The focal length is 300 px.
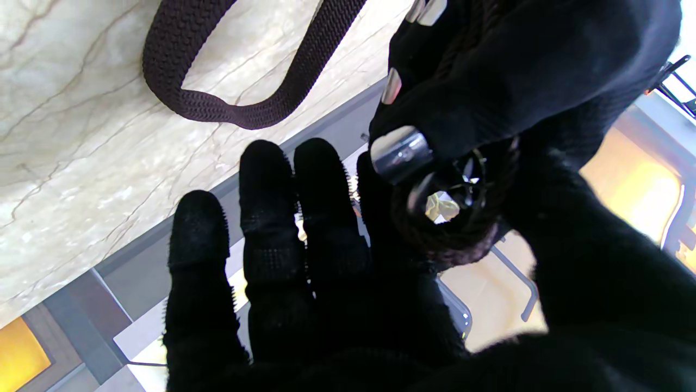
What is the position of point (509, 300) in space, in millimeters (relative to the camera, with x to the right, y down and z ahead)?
(247, 159, 451)

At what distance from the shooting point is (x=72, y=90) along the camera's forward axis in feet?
0.542

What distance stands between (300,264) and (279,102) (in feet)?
0.891

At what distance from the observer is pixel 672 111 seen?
30.58 inches

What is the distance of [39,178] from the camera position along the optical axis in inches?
7.69

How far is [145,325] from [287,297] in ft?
1.126

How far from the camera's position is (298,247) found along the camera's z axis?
97mm

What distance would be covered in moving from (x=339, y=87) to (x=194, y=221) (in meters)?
0.421

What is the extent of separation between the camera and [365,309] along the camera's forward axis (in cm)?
9.3

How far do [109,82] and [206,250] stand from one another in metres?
0.156

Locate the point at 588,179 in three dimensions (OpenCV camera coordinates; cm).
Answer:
(51.2, -3.5, 62.6)

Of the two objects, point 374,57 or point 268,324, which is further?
point 374,57

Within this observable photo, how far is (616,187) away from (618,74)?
767 millimetres

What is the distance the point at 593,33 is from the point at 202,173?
1.250 ft

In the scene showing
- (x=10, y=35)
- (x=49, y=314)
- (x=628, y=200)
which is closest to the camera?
(x=10, y=35)

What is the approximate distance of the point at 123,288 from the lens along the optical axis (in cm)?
34.7

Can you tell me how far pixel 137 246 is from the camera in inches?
14.57

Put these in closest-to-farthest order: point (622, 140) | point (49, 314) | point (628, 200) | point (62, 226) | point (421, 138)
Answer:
point (421, 138) < point (62, 226) < point (49, 314) < point (628, 200) < point (622, 140)

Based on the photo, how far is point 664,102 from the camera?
78.7cm

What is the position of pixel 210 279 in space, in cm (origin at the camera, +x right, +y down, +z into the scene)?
(-4.4, 2.6, 9.5)

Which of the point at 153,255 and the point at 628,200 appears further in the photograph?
the point at 628,200

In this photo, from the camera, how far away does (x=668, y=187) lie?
26.77 inches

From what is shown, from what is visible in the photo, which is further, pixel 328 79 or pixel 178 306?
pixel 328 79
